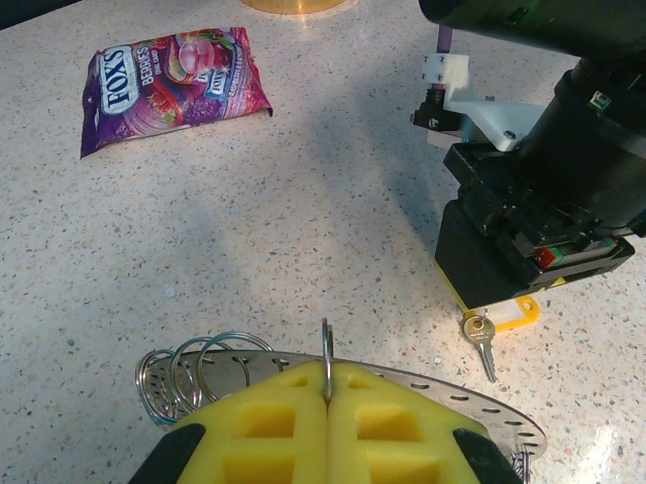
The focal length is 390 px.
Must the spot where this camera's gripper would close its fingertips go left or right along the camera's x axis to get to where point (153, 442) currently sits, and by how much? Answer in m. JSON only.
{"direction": "left", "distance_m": 0.092}

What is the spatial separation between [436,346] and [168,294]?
6.84 inches

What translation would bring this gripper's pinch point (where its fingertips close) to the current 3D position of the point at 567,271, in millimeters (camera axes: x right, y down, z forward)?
(101, -22, 69)

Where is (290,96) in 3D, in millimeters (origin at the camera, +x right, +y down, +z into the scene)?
(-31, -138, 372)

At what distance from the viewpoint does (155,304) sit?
9.99 inches

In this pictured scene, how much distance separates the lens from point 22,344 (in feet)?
0.783

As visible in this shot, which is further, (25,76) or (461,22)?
(25,76)

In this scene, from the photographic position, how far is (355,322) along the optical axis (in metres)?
0.246

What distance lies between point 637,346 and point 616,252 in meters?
0.109

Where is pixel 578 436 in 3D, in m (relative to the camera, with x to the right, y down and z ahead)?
(0.137, 0.105, 0.208)

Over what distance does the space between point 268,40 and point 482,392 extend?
39.8cm

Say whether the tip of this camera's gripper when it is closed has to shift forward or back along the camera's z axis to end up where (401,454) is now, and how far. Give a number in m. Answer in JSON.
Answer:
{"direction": "back", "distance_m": 0.035}

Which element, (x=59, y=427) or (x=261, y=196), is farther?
(x=261, y=196)

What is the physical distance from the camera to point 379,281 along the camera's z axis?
0.859ft

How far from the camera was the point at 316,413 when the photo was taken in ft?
0.221

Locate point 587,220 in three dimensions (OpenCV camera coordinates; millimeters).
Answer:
(107, -9, 157)

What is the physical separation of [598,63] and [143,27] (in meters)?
0.467

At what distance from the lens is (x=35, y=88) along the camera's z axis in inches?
15.06

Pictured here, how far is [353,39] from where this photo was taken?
42.8 centimetres

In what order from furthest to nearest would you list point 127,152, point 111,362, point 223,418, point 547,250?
point 127,152 → point 111,362 → point 547,250 → point 223,418

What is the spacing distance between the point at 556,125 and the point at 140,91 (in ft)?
1.046

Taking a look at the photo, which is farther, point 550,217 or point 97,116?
point 97,116

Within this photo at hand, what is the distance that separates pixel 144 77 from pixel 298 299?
246mm

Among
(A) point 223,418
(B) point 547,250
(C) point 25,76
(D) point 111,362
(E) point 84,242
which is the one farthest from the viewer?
(C) point 25,76

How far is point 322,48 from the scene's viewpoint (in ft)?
1.372

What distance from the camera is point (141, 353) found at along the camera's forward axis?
236 millimetres

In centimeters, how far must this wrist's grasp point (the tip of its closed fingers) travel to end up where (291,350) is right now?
14.8
